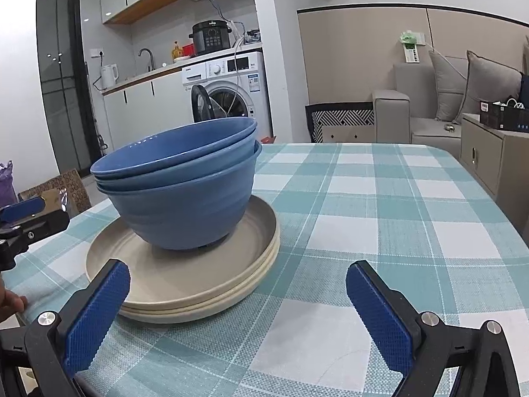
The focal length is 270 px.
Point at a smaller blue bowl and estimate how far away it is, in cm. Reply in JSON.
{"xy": [221, 160], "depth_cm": 19.1}
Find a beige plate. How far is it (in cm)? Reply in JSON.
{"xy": [166, 281], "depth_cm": 22.0}
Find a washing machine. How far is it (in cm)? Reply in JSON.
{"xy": [234, 81], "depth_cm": 159.5}
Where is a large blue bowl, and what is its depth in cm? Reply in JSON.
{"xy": [195, 134], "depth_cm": 31.8}
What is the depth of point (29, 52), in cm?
115.5
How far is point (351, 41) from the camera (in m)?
1.62
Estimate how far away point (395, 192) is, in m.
0.35
